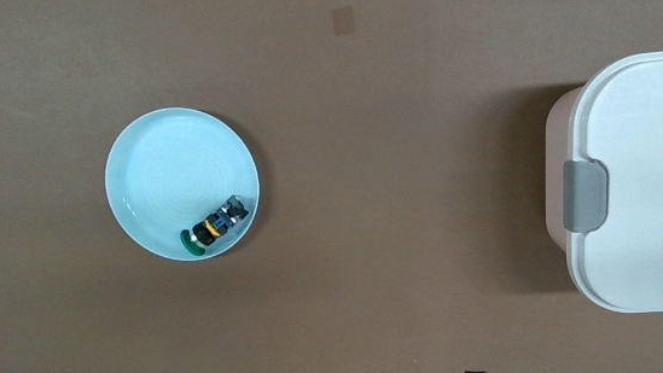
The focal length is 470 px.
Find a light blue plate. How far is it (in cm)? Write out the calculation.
Pixel: (178, 163)
Endpoints: (126, 128), (237, 239)
Size in the image = sqrt((237 - 126)^2 + (239 - 128)^2) = 157 px
Real size ≈ 18.5 cm
Distance from the camera = focal length * real size / size in the image = 470 * 18.5 / 157 = 55.4 cm
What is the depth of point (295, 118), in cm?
56.0
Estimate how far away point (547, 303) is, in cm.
60.0
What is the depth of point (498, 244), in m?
0.586
